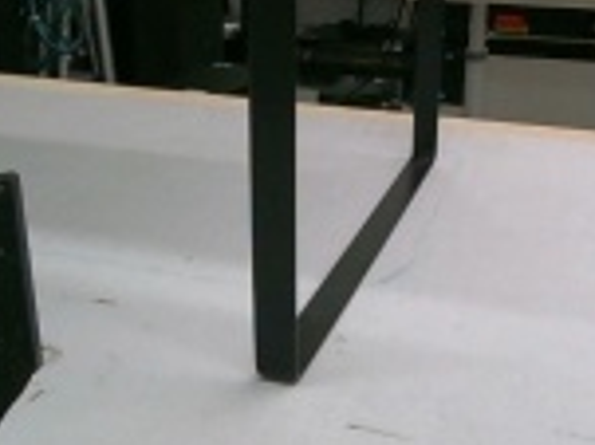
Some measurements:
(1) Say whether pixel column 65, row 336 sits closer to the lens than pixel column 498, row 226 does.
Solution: Yes
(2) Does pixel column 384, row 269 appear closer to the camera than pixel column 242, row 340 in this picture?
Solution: No
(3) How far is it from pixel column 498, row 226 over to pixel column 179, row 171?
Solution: Roughly 0.150 m.
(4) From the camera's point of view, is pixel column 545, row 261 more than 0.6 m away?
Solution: No
